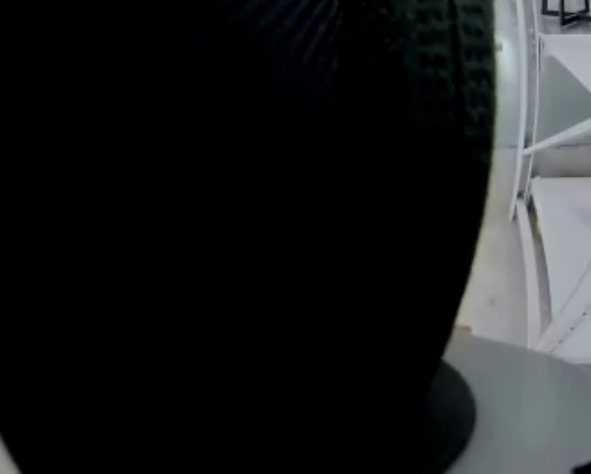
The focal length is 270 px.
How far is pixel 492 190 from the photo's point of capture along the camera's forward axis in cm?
89.2

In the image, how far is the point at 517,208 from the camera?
0.83 meters

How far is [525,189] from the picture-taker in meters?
0.81

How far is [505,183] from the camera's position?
2.805 feet

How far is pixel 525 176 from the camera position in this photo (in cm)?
77.8

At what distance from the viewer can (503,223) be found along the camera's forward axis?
0.91 meters

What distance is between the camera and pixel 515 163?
31.15 inches
